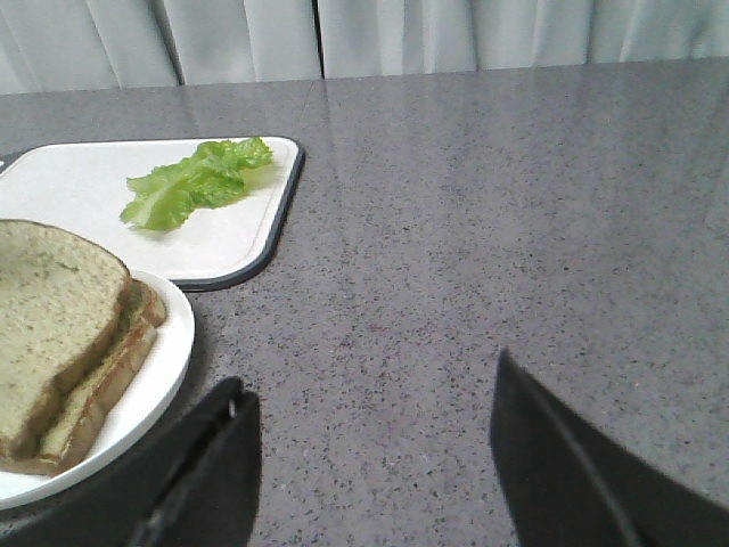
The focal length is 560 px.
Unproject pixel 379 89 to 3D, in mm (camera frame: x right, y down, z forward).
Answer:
(23, -214, 704)

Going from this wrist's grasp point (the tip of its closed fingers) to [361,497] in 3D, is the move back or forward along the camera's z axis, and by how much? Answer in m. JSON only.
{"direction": "forward", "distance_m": 0.159}

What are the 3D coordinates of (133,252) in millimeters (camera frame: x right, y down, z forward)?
(-181, -6, 448)

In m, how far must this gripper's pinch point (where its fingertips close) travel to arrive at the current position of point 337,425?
0.203

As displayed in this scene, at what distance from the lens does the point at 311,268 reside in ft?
1.391

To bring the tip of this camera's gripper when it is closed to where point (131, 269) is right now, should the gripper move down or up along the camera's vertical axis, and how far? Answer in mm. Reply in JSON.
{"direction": "up", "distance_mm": 25}

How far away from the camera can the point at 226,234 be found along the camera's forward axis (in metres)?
0.460

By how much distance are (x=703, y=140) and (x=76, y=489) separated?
22.76 inches

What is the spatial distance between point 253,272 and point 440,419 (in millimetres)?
184

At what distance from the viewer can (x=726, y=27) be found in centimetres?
69.1

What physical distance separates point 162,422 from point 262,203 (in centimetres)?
22.6

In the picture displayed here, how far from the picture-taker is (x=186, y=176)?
507mm

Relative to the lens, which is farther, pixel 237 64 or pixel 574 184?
pixel 237 64

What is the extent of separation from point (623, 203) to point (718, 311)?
13.2cm

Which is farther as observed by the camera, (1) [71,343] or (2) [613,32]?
(2) [613,32]

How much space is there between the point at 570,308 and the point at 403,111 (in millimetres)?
355

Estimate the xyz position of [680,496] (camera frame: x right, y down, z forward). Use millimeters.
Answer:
(39, 29, 69)

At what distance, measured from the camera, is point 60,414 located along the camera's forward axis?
298 millimetres

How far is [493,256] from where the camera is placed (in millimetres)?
418

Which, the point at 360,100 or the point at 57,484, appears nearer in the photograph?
the point at 57,484

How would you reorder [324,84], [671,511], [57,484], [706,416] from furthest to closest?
1. [324,84]
2. [706,416]
3. [57,484]
4. [671,511]

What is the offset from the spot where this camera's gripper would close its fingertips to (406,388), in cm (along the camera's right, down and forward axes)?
(2.3, 4.2, 21.0)

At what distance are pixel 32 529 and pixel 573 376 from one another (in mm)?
307

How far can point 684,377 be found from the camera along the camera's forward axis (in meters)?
0.319

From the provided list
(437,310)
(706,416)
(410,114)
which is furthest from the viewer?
(410,114)

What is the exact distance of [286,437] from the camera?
0.306m

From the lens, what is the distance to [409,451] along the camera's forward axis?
11.56 inches
